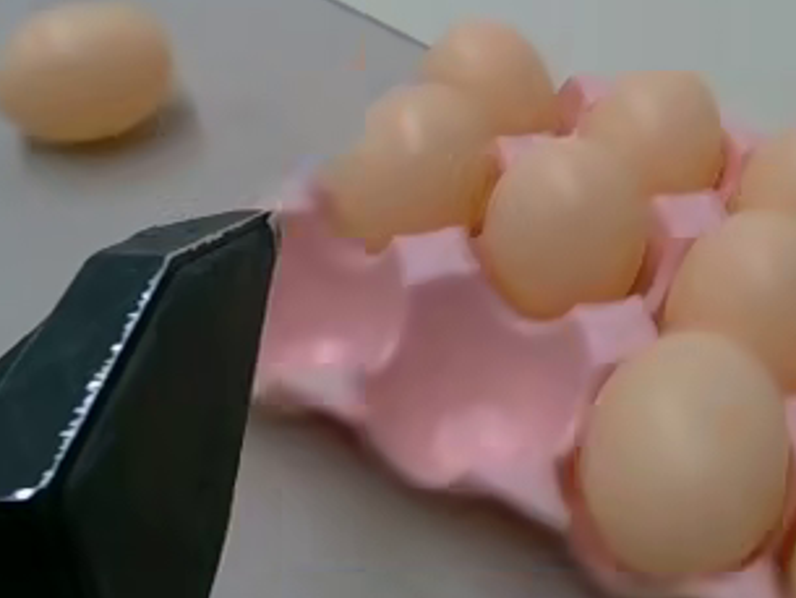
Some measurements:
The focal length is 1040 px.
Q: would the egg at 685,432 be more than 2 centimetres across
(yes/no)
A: Yes.
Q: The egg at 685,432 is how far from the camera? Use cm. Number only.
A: 18.8
